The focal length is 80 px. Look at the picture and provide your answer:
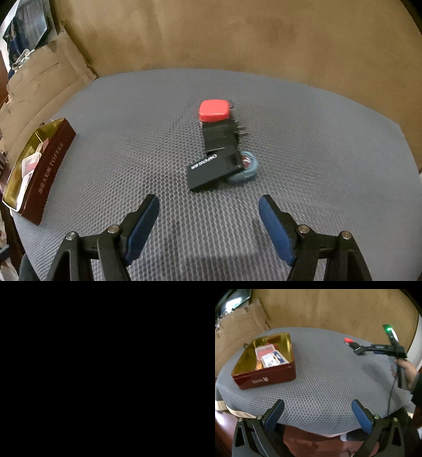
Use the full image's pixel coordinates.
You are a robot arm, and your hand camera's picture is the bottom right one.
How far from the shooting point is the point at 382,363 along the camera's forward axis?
346mm

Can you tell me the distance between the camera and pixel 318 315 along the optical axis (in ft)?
1.484

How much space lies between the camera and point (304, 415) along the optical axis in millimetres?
141

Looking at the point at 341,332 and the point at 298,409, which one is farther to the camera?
the point at 341,332

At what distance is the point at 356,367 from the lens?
0.865ft

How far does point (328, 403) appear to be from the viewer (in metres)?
0.162

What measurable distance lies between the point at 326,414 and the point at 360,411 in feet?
0.272

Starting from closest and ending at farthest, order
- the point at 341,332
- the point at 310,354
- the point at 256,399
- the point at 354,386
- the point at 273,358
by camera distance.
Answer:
the point at 256,399
the point at 273,358
the point at 354,386
the point at 310,354
the point at 341,332

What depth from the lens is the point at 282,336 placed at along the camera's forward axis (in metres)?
0.285

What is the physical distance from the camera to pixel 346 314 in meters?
0.419

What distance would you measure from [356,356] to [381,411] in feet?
0.807

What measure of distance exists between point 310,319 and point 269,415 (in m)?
0.621

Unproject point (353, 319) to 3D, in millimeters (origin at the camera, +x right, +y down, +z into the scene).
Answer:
(269, -442, 443)

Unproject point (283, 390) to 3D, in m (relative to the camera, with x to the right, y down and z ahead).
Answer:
(-0.077, 0.029, 0.166)

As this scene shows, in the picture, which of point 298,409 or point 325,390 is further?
point 325,390

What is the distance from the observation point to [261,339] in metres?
0.251

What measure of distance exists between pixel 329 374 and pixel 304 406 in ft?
0.359
